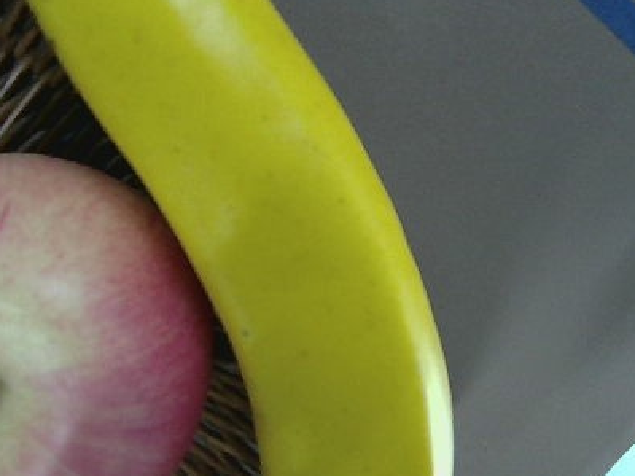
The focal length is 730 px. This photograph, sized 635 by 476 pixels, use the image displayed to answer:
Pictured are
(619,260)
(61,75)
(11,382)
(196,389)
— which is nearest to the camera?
(11,382)

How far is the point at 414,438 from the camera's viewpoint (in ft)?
0.48

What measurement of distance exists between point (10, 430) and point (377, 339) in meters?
0.07

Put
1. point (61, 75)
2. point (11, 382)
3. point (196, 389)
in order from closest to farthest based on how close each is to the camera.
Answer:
point (11, 382) → point (196, 389) → point (61, 75)

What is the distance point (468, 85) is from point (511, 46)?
1.6 centimetres

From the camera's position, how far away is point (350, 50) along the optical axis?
0.662 ft

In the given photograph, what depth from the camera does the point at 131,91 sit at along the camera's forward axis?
0.13 m

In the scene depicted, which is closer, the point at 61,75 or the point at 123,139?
the point at 123,139

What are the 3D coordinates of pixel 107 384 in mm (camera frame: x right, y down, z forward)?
(-38, 27, 135)

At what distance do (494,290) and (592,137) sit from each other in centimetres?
5.3

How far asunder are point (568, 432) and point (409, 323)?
0.397 ft

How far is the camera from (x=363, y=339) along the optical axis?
0.463ft

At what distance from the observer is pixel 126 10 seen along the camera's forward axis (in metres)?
0.12

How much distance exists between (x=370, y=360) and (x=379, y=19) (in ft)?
0.34

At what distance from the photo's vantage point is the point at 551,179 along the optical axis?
0.22 meters

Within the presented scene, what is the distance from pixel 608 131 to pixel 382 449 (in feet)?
0.40

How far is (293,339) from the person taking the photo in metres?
0.14

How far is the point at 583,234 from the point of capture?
0.22 m

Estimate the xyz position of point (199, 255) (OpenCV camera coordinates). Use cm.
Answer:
(-2.2, 0.3, 13.7)

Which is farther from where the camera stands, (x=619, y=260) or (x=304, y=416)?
(x=619, y=260)

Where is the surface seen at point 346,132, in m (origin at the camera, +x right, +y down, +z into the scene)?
(0.005, -0.020, 0.140)

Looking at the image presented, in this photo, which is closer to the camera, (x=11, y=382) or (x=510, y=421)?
(x=11, y=382)

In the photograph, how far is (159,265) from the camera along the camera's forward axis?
5.67 inches
